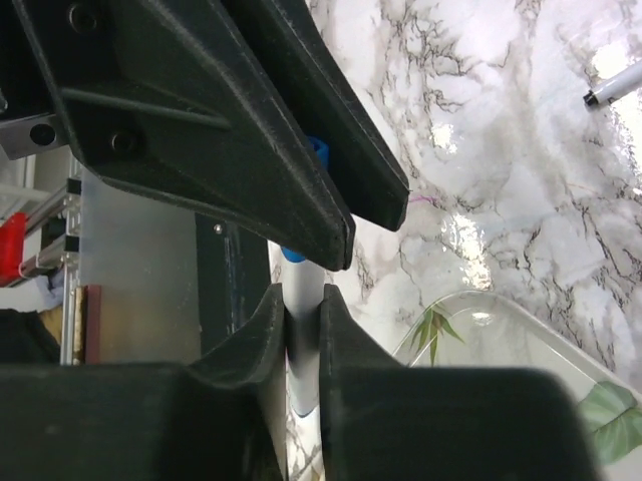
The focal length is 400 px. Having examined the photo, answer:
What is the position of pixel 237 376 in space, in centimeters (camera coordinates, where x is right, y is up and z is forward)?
(-1.5, -2.3, 6.9)

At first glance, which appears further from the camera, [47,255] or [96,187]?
[47,255]

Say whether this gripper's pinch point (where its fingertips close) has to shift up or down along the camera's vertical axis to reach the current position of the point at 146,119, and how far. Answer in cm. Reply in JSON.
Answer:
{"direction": "up", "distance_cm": 5.1}

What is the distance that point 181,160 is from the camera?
98mm

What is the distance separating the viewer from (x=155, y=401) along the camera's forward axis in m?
0.033

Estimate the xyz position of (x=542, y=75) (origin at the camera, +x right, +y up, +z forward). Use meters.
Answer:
(0.143, 0.110, 0.256)

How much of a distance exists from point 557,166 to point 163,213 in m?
0.478

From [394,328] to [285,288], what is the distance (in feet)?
0.672

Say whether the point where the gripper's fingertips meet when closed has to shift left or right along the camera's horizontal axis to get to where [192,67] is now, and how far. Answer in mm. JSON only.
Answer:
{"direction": "left", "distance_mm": 20}

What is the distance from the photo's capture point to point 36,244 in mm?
903

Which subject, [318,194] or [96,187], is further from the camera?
[96,187]

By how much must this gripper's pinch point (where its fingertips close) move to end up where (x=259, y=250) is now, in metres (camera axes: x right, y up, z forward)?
(-0.061, 0.012, 0.263)

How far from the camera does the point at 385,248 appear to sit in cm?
31.7

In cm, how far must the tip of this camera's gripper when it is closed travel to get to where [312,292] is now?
3.4

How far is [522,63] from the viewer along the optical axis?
0.264m

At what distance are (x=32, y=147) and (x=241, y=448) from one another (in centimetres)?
9.9

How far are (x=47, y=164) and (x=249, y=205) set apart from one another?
2.236 m

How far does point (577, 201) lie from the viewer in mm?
235

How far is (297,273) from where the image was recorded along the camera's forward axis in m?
0.110

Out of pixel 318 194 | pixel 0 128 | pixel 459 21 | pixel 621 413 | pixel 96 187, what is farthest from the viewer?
pixel 96 187

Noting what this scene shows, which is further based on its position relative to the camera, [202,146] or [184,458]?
[202,146]

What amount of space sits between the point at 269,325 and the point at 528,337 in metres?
0.199

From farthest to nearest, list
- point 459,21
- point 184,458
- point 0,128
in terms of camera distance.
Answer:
1. point 459,21
2. point 0,128
3. point 184,458

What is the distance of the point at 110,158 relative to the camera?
0.105 m

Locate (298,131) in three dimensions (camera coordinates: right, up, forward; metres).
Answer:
(-0.005, 0.022, 0.077)

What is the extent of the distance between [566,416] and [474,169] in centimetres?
26.9

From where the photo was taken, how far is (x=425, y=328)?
10.76 inches
